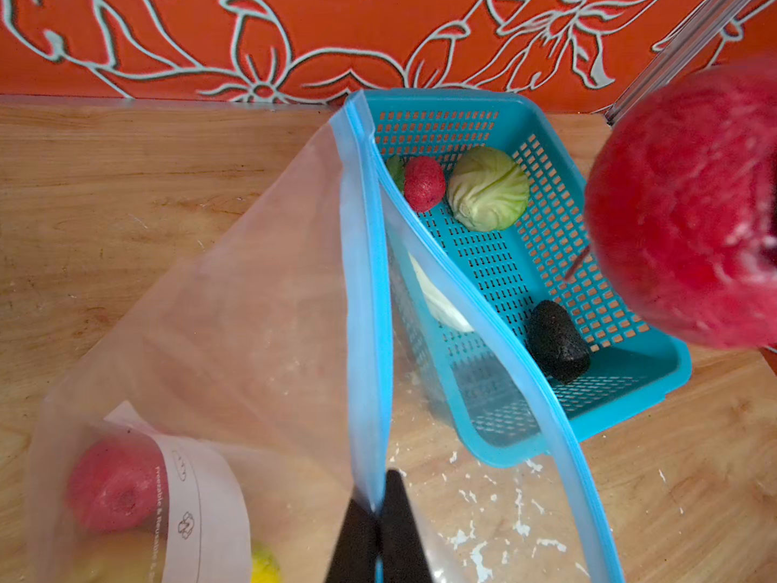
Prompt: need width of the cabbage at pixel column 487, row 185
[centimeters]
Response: approximately 9.4 centimeters

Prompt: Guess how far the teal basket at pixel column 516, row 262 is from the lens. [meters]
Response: approximately 0.479 meters

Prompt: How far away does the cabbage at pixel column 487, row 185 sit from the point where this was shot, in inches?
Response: approximately 16.3 inches

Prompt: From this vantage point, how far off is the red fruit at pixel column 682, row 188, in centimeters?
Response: approximately 7.3 centimeters

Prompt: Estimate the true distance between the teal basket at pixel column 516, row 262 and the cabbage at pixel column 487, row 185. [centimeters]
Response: approximately 11.7 centimeters

